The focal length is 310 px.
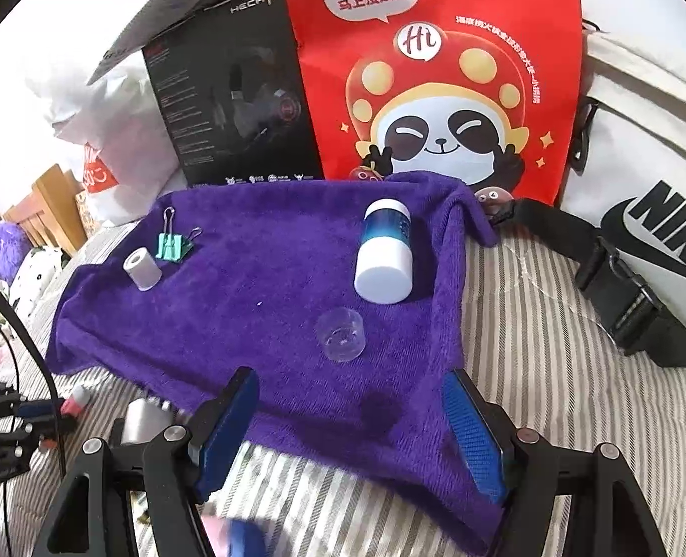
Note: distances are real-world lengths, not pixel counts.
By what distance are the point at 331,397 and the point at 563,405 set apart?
0.14 m

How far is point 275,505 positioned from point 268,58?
338 millimetres

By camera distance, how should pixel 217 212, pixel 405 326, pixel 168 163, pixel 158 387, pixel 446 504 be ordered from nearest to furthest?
pixel 446 504, pixel 158 387, pixel 405 326, pixel 217 212, pixel 168 163

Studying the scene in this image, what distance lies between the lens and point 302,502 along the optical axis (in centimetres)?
12.2

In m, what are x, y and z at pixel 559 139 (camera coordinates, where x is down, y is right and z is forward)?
(-0.114, 0.172, 0.183)

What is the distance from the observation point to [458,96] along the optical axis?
0.628 feet

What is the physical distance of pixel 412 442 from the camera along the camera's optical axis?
10.5 centimetres

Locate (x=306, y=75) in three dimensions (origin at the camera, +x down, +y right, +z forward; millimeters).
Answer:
(-174, -32, 221)

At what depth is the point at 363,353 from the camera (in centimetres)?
17.5

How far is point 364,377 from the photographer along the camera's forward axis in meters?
0.17

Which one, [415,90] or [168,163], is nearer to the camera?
[415,90]

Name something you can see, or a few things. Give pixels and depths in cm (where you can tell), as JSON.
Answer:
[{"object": "red bag", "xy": [436, 62], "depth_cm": 18.0}, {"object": "black box", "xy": [230, 102], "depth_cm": 27.0}, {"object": "cream bag", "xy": [661, 202]}]

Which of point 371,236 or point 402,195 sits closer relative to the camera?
point 371,236

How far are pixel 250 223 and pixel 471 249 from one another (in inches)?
8.13

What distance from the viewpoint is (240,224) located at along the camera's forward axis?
0.30m

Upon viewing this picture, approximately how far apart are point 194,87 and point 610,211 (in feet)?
1.36

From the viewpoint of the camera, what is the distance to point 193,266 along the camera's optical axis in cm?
26.5

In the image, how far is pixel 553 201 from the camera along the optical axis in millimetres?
222
